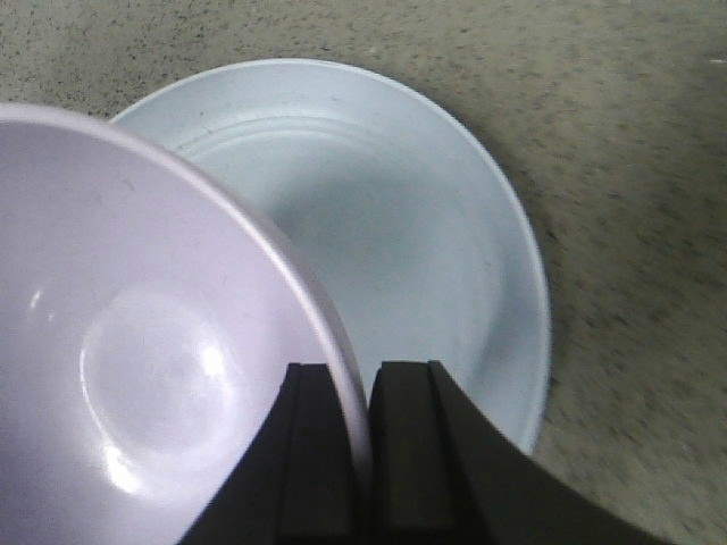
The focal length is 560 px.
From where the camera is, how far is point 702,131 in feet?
0.77

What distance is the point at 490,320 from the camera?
0.21 metres

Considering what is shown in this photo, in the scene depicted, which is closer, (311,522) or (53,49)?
(311,522)

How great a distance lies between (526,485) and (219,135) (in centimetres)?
21.3

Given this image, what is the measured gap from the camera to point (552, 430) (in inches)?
8.09

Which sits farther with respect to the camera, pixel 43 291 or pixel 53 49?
pixel 53 49

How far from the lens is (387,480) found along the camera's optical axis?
0.08 m

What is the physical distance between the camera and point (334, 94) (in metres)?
0.24

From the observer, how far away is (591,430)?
0.667 feet

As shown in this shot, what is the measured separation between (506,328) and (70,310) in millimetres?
141

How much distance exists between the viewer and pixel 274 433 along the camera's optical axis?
0.284ft

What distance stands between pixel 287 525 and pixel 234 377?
8.0 cm

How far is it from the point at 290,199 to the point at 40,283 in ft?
0.38

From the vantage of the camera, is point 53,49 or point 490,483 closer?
point 490,483

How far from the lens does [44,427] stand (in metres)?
0.15

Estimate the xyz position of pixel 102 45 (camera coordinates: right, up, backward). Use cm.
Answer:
(-14.4, 11.5, -31.4)

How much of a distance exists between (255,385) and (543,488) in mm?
86

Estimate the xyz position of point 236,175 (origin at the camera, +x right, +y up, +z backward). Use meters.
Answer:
(-0.056, 0.035, -0.247)

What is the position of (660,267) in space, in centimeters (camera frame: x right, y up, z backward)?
(11.3, -0.5, -21.9)

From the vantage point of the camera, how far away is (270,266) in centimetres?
12.7

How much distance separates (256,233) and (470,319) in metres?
0.14

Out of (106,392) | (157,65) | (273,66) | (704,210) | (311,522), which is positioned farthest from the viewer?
(157,65)

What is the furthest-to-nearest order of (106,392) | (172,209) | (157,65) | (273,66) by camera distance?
(157,65)
(273,66)
(106,392)
(172,209)
